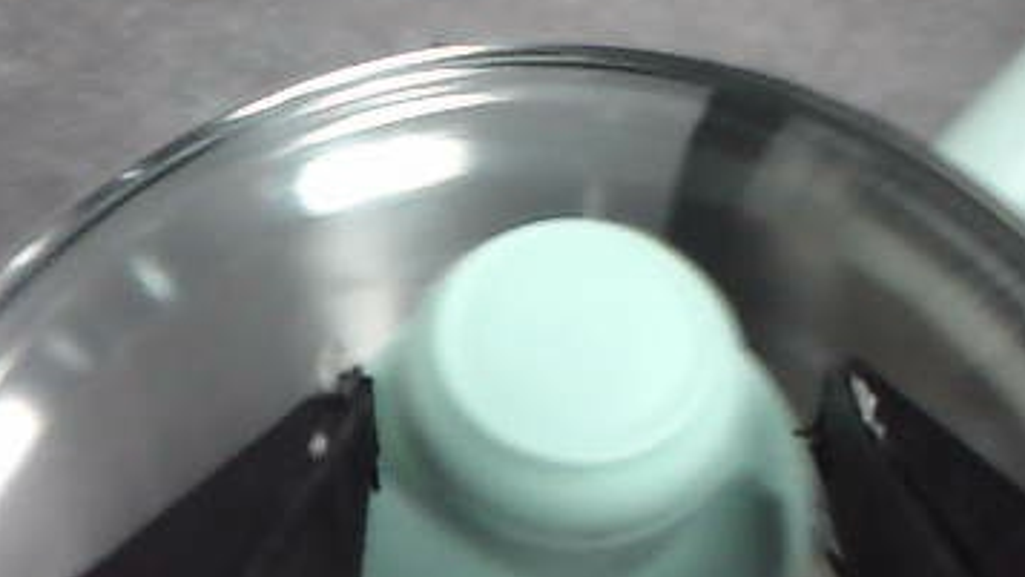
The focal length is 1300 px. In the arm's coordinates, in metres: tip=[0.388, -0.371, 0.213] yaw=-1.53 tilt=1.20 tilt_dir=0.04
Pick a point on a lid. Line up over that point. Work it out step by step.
Lid: at (248, 265)
Going straight down, the gripper lands at: (615, 409)
Offset right in the image: about -0.051 m
Offset up in the image: about 0.049 m
Image right, in the arm's axes = (cos(yaw), sin(yaw)) = (cos(-1.53), sin(-1.53)) = (0.041, -0.999)
Image up, in the arm's axes = (-sin(yaw), cos(yaw)) = (0.999, 0.041)
Move = offset right * image right + offset up * image up = -0.051 * (0.041, -0.999) + 0.049 * (0.999, 0.041) = (0.047, 0.053) m
Goal = tip + move = (0.388, -0.371) + (0.047, 0.053) = (0.435, -0.318) m
Distance to move = sqrt(0.047^2 + 0.053^2) = 0.071 m
Lined up before moving (within 0.02 m)? 0.071 >= 0.02, so no
